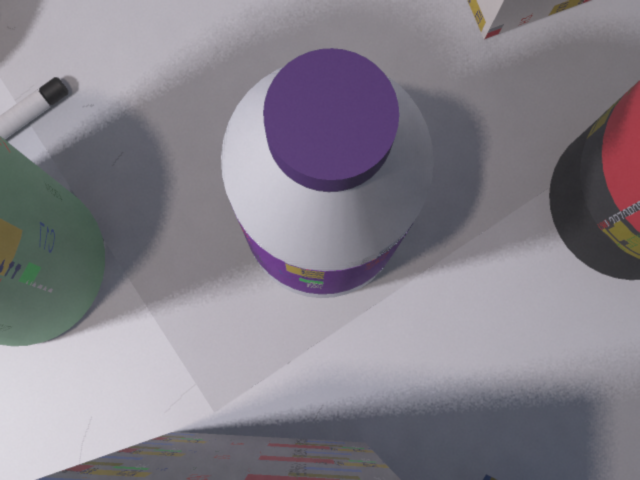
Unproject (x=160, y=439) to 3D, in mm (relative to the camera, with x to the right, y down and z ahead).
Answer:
(-49, 61, 284)

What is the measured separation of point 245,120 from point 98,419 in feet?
0.47

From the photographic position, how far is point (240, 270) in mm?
337

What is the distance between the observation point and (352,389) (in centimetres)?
33.1

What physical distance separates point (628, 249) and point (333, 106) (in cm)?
13.6

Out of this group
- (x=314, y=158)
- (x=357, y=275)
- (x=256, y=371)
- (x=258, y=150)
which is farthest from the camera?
(x=256, y=371)

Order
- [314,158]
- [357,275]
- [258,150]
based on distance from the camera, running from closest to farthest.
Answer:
1. [314,158]
2. [258,150]
3. [357,275]

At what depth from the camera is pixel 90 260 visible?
309mm

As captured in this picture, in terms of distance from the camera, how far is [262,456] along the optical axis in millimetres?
241

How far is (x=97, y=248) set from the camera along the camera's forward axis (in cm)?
31.9

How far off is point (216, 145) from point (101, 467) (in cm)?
17.4

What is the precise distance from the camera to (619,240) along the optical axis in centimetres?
29.4

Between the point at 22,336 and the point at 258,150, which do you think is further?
the point at 22,336

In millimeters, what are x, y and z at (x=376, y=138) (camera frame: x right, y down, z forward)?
(12, -22, 203)

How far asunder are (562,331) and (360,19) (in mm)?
138

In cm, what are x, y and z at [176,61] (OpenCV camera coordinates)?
(-5.4, -6.7, 34.9)

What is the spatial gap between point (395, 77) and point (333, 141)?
15.3 cm

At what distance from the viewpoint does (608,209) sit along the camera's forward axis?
28.5 centimetres

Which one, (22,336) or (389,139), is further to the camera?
(22,336)

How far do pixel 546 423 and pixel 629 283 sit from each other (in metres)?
0.06

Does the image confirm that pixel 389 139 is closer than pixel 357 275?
Yes

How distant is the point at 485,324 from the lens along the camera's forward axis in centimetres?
33.5

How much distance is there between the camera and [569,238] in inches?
13.06
